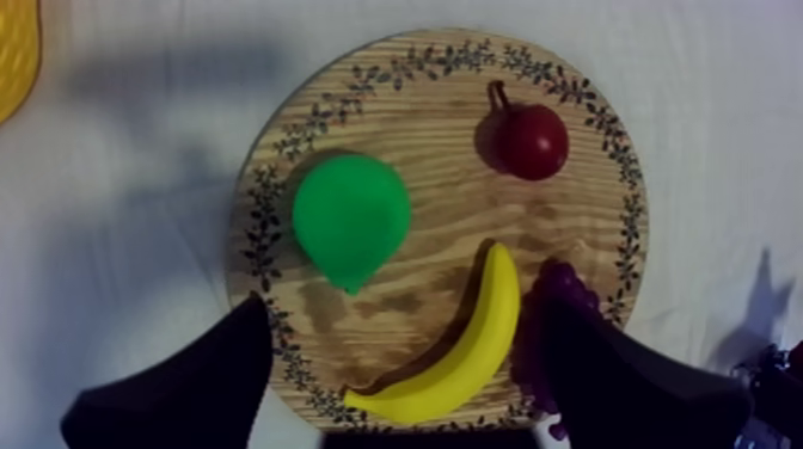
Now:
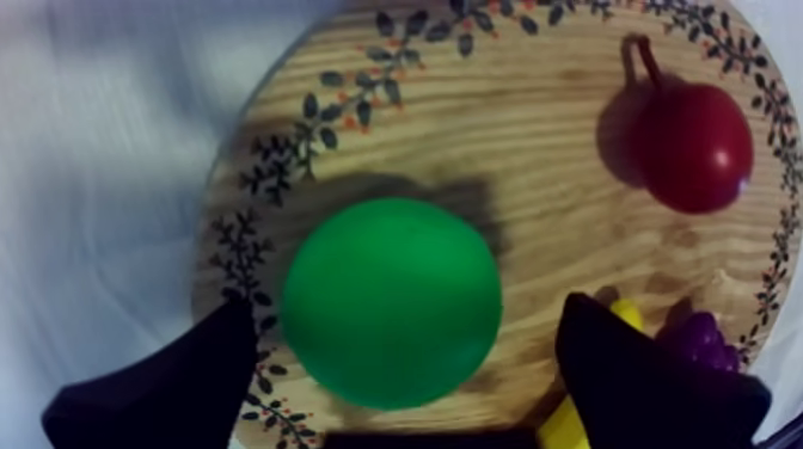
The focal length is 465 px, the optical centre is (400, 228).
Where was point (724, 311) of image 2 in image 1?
[589, 273]
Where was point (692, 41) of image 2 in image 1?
[536, 84]
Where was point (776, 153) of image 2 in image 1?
[611, 157]
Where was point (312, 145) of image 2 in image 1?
[314, 130]
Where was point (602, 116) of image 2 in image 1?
[477, 128]
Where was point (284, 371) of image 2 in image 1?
[280, 275]
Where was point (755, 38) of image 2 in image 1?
[585, 81]
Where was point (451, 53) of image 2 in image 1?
[390, 88]
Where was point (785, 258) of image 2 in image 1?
[636, 236]
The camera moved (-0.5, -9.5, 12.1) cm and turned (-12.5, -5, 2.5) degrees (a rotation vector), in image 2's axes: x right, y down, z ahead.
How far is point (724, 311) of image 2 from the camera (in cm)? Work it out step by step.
Match in image 1: (589, 273)
Lens distortion: too large to triangulate
Depth ≈ 21.7 cm
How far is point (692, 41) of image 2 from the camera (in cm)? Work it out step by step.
Match in image 1: (536, 84)
Lens distortion: too large to triangulate
Depth ≈ 15.6 cm
